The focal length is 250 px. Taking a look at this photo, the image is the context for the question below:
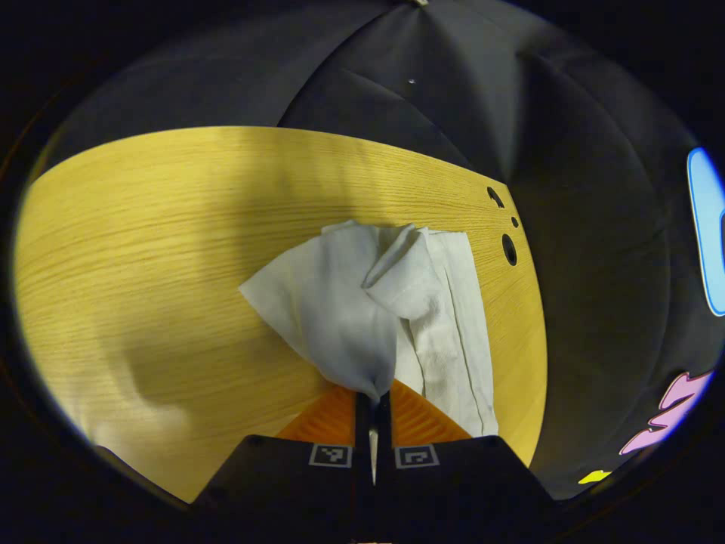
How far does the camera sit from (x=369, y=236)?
0.168 metres

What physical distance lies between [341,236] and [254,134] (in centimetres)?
12.7

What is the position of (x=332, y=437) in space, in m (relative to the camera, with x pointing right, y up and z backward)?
(-0.013, -0.072, -0.072)

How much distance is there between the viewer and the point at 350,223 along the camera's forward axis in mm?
172

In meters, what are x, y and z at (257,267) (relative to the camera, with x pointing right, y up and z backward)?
(-0.063, 0.004, -0.136)

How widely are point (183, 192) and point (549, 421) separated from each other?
76.7 centimetres

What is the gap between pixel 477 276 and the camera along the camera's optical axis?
265 millimetres

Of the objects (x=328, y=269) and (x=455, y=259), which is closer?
(x=328, y=269)

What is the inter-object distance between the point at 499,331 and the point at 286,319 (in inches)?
10.62

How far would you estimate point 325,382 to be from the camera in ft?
0.454

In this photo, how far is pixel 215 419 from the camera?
95mm

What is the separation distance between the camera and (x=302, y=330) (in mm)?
128

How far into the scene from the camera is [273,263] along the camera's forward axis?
0.442 feet

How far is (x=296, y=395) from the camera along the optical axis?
0.126 meters

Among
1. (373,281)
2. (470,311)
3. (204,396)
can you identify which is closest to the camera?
(204,396)

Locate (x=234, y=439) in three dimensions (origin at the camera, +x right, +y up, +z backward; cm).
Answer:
(-7.9, -11.3, -9.6)

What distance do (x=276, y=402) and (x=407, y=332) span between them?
11.1 cm

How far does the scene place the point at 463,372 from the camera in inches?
8.18

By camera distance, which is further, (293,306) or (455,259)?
(455,259)

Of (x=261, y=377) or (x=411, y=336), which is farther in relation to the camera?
(x=411, y=336)

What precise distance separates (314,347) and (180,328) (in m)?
0.079

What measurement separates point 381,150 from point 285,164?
0.113 metres

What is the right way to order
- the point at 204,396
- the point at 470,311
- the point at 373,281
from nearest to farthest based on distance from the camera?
the point at 204,396
the point at 373,281
the point at 470,311
